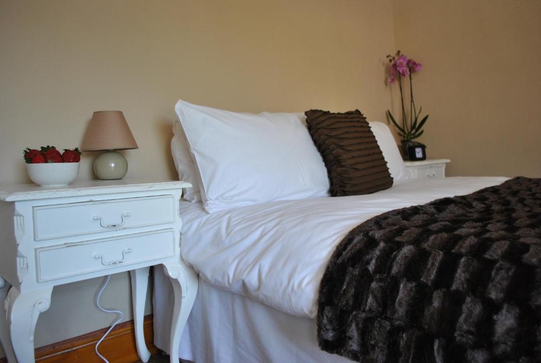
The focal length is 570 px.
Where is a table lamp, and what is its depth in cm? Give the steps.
Pixel: (109, 141)
Edges: (106, 111), (112, 178)
Apparent size = √((112 − 106)² + (178 − 111)²) = 67 px
Actual size ≈ 24.7 cm
Depth = focal length × actual size / apparent size = 570 × 24.7 / 67 = 210.1 cm
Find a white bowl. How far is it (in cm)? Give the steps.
Pixel: (53, 174)
Edges: (28, 174), (78, 173)
Apparent size = √((78 − 28)² + (174 − 173)²) = 50 px
Actual size ≈ 16.1 cm
Depth = focal length × actual size / apparent size = 570 × 16.1 / 50 = 183.5 cm
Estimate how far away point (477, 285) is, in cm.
127.0
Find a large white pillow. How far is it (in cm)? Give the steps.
Pixel: (251, 156)
Edges: (186, 138), (328, 180)
Apparent size = √((328 − 186)² + (180 − 138)²) = 148 px
Actual size ≈ 54.7 cm
Depth = focal length × actual size / apparent size = 570 × 54.7 / 148 = 210.7 cm
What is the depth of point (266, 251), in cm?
168.5
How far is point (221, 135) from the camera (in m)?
2.07
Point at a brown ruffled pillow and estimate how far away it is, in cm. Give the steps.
Pixel: (348, 152)
Edges: (319, 110), (375, 191)
Apparent size = √((375 − 319)² + (191 − 110)²) = 98 px
Actual size ≈ 40.9 cm
Depth = focal length × actual size / apparent size = 570 × 40.9 / 98 = 237.9 cm
